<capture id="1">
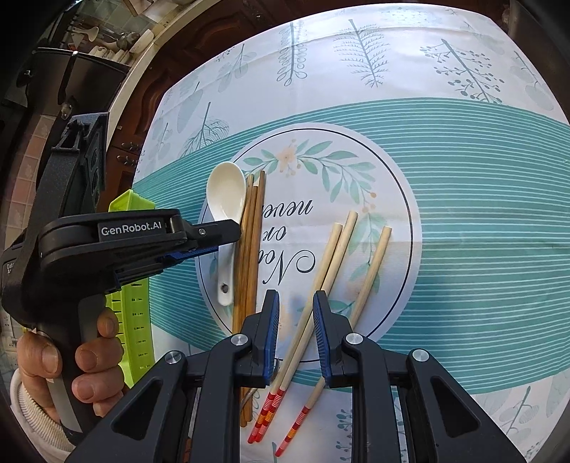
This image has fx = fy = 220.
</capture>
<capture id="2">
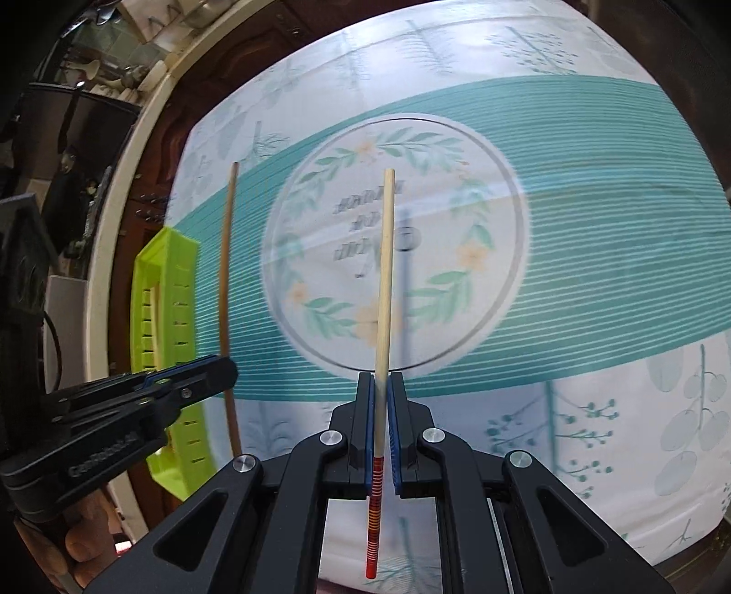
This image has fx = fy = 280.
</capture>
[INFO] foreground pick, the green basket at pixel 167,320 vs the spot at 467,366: The spot at 467,366
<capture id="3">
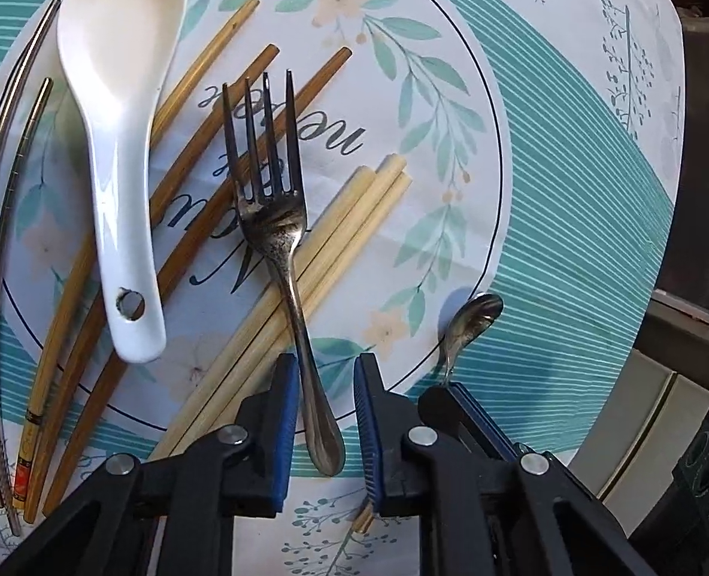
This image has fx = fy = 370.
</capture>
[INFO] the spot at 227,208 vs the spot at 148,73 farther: The spot at 227,208
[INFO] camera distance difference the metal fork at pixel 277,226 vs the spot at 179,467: 38 millimeters
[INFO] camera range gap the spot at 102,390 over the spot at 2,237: 26 millimeters
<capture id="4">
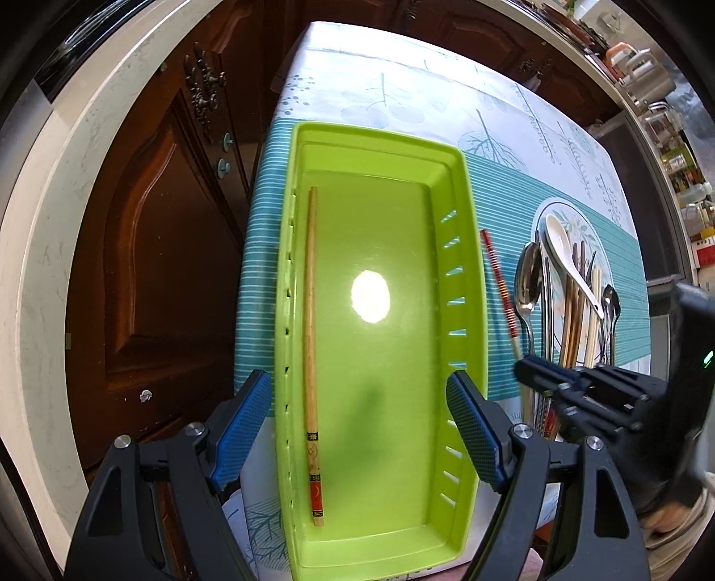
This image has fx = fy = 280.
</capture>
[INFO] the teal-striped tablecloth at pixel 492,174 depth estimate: 231 millimeters
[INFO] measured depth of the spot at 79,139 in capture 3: 78 millimeters
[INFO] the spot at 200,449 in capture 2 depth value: 220 millimeters
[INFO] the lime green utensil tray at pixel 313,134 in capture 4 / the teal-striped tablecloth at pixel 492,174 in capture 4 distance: 183 millimeters
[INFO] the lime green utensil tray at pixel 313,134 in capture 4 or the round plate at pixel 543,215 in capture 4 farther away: The round plate
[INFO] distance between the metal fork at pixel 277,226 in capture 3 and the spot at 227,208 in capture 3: 16 millimeters
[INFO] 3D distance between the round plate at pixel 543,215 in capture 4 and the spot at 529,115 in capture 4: 194 millimeters
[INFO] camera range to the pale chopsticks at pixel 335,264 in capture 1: 144 millimeters
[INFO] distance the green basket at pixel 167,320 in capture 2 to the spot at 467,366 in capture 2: 261 millimeters
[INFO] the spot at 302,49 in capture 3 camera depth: 100 millimeters
